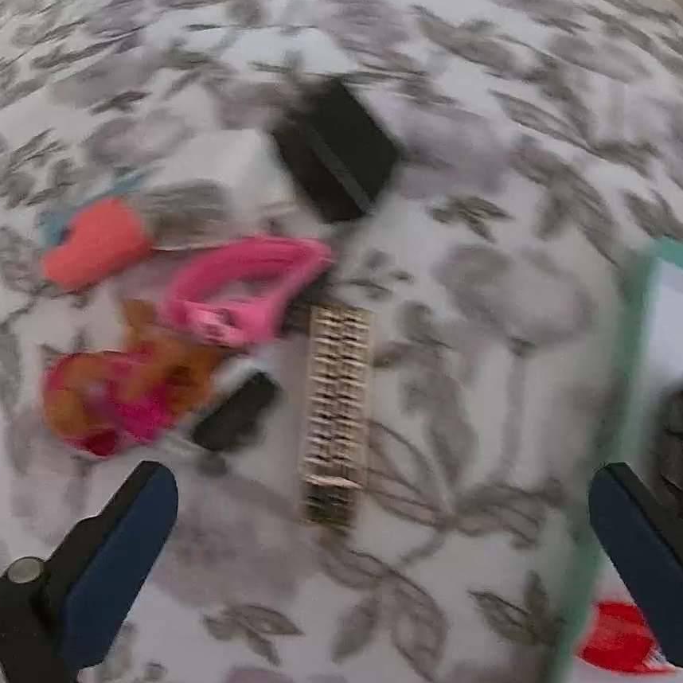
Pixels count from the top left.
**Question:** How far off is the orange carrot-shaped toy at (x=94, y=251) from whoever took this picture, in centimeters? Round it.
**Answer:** approx. 19 centimeters

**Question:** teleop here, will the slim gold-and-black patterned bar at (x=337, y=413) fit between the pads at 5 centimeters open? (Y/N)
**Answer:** Y

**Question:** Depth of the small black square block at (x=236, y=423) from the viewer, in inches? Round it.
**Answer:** approx. 7 inches

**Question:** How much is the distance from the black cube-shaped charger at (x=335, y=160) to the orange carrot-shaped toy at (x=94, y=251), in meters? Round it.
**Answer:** approx. 0.11 meters

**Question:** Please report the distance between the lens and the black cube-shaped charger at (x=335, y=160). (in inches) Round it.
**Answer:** approx. 7 inches

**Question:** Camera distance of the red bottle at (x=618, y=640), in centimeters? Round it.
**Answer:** approx. 13 centimeters

